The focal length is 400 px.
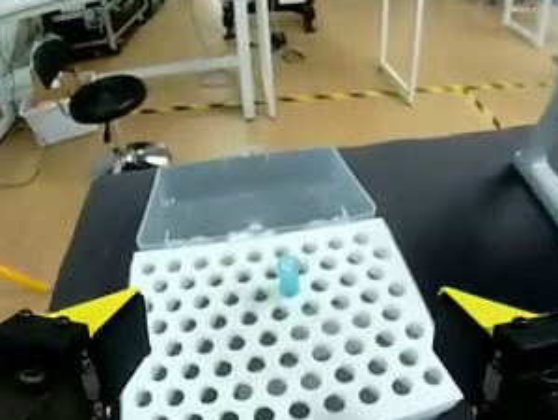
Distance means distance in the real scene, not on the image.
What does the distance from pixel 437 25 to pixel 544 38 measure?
3.277 ft

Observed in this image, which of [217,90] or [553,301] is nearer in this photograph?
[553,301]

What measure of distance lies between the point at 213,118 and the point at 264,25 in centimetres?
54.5

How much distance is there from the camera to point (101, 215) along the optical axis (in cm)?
30.7

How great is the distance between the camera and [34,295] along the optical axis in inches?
44.07

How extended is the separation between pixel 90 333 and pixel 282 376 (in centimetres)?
7.9

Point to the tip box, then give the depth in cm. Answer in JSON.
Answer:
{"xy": [288, 364], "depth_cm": 15.1}

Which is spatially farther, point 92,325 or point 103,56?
point 103,56

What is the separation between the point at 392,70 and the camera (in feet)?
7.111

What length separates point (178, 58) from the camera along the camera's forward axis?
2.468 m

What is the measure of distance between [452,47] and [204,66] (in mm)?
1714

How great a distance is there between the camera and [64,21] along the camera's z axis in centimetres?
230.6

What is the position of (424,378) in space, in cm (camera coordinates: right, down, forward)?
(5.8, 7.0, 14.4)

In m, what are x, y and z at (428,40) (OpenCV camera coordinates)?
(1.077, -1.190, 2.506)

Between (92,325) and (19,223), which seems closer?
(92,325)

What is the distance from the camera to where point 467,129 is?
5.521 feet

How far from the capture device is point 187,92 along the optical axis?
210.7 centimetres

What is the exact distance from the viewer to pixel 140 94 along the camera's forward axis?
1352 millimetres
